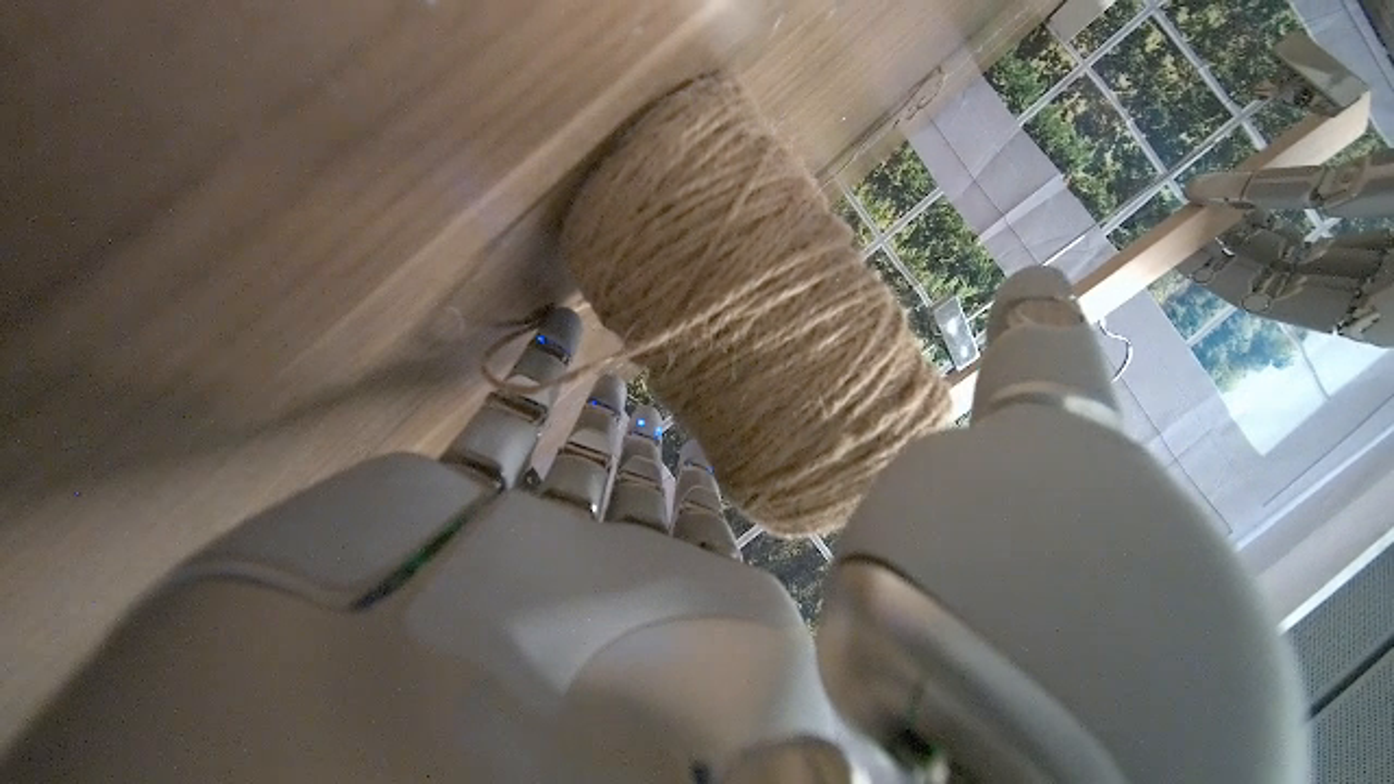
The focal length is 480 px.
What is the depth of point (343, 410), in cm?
12.5
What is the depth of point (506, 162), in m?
0.090
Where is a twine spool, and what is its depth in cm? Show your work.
Pixel: (724, 275)
Opposite edges: (652, 383), (850, 241)
Apparent span = sqrt((850 - 652)^2 + (383 - 241)^2) = 244 px
True span ≈ 6.0 cm
Distance from the camera = focal length * true span / apparent span = 480 * 6.0 / 244 = 11.8 cm
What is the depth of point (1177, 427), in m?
0.737
